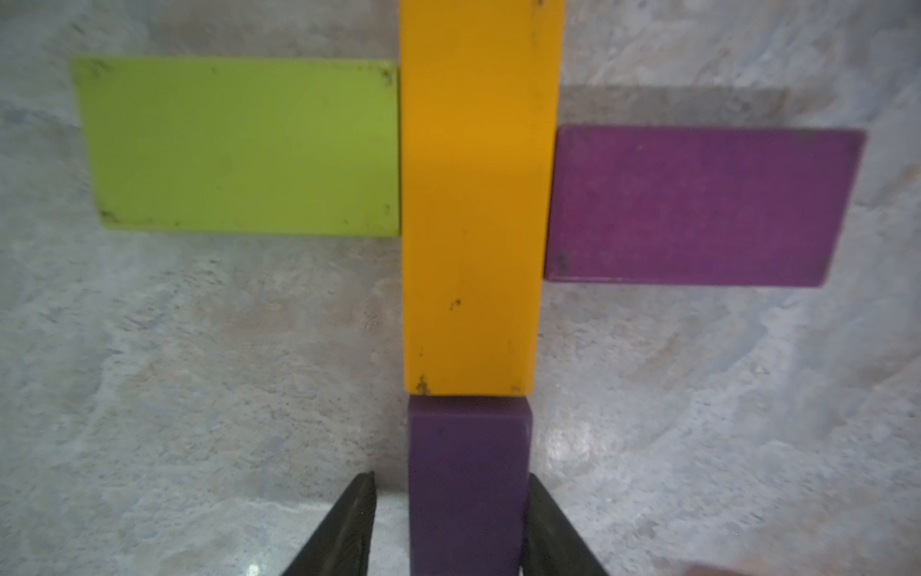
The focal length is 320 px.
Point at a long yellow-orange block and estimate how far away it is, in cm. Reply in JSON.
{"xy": [474, 200], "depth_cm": 6.2}
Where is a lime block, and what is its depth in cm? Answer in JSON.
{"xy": [239, 145], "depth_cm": 6.1}
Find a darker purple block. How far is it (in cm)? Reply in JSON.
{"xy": [468, 479], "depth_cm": 7.5}
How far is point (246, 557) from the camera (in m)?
0.100
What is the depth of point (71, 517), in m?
0.097
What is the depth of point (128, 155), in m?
0.061
